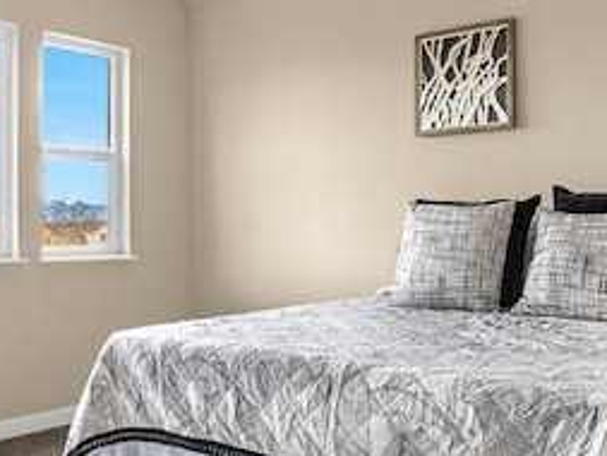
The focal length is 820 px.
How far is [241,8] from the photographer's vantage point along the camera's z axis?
472 centimetres

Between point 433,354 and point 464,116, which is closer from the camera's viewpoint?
point 433,354

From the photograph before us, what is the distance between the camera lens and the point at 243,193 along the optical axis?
474cm

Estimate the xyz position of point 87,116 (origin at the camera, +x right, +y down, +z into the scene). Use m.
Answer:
(-1.21, -0.62, 4.49)

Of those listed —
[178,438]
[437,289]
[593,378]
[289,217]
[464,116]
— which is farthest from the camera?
[289,217]

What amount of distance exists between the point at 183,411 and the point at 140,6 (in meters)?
3.06

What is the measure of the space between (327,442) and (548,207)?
6.60 feet

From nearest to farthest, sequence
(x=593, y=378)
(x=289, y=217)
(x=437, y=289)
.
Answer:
(x=593, y=378) < (x=437, y=289) < (x=289, y=217)

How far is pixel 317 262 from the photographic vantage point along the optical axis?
4.43 m

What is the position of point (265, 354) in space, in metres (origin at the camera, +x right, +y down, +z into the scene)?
(-0.10, 0.33, 2.12)

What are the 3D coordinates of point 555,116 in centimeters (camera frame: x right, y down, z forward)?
(108, -48, 364)

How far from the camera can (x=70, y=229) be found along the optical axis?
14.4ft

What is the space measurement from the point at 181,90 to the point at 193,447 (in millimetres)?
3092

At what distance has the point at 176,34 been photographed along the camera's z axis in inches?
193

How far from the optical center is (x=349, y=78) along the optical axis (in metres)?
4.29

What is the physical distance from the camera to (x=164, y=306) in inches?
190

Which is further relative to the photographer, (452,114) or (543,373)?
(452,114)

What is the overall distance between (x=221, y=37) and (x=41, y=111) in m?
1.22

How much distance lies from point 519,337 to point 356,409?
76cm

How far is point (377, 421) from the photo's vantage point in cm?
189

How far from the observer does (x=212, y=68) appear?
4876 millimetres

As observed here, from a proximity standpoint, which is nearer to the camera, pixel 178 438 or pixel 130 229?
pixel 178 438

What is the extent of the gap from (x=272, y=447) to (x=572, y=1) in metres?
2.47
